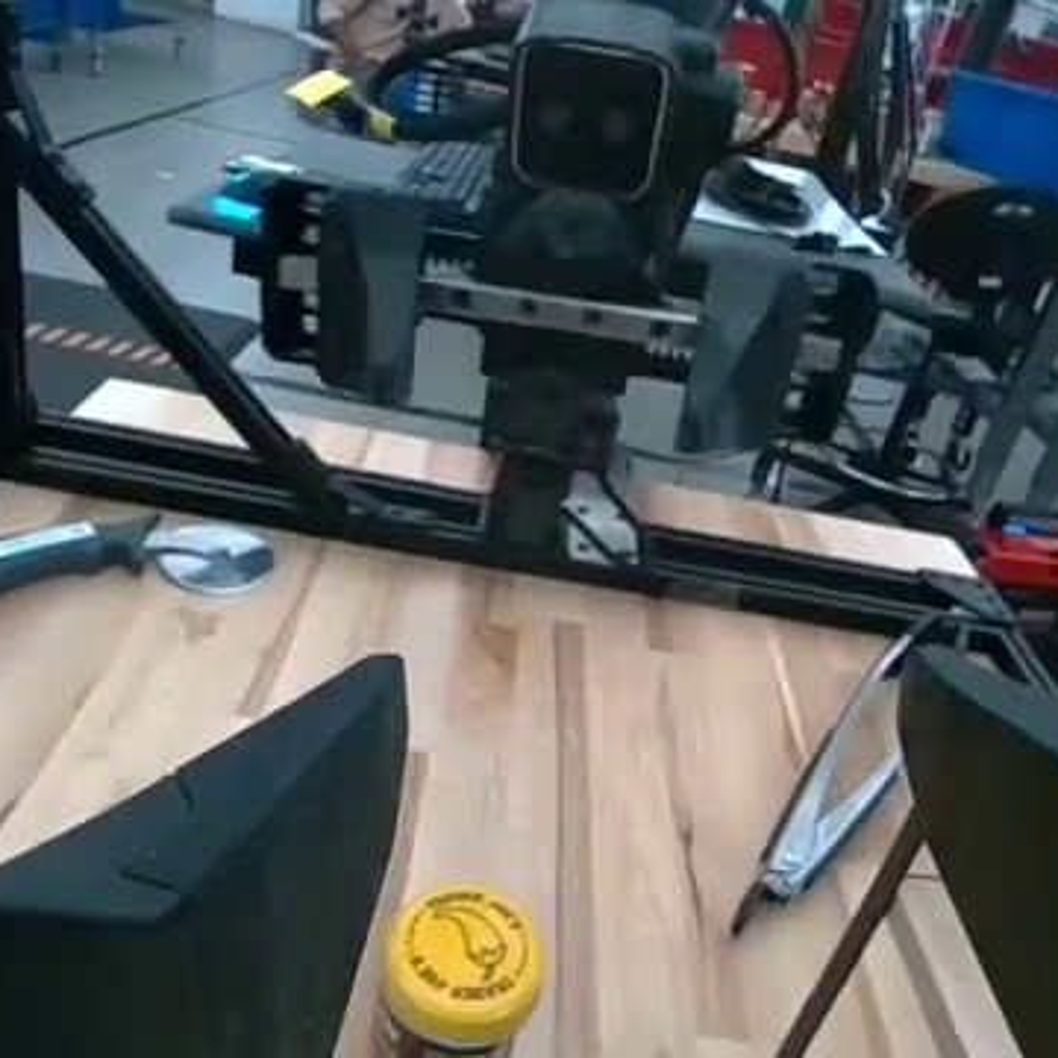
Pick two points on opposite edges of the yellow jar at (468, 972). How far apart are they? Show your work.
Real size ≈ 4.7 cm
Opposite edges: (383, 972), (542, 972)
Size in pixels = 542 − 383 = 159 px
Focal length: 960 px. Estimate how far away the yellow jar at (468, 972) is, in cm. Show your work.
Depth = focal length × real size ÷ size in pixels = 960 × 4.7 ÷ 159 = 28.4 cm
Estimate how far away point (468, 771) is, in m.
0.51
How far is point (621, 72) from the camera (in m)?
0.28
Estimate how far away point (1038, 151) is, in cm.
238.2
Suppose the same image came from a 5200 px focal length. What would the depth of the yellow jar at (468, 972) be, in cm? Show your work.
Depth = focal length × real size ÷ size in pixels = 5200 × 4.7 ÷ 159 = 153.7 cm
